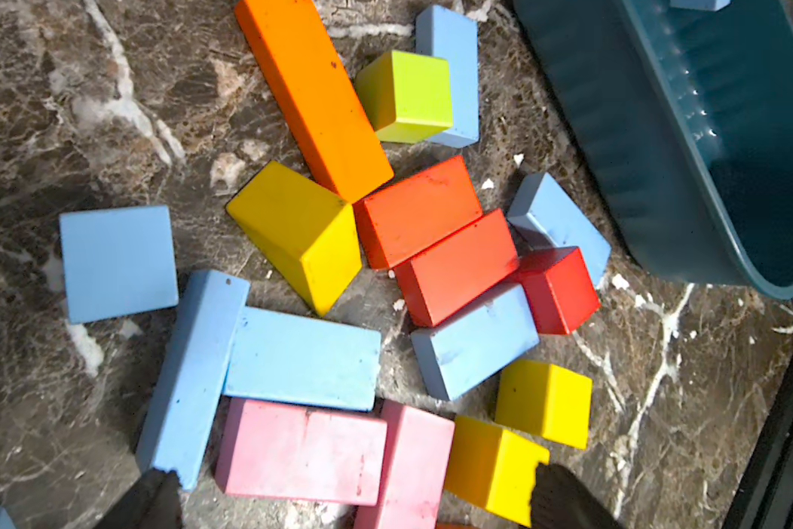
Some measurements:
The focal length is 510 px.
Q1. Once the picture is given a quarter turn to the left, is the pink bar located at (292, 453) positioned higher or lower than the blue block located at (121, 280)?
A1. higher

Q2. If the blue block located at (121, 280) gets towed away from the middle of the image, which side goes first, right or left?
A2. left

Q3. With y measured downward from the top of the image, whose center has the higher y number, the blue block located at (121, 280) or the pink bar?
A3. the pink bar

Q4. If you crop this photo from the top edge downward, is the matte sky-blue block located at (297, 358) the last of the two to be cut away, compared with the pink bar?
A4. no

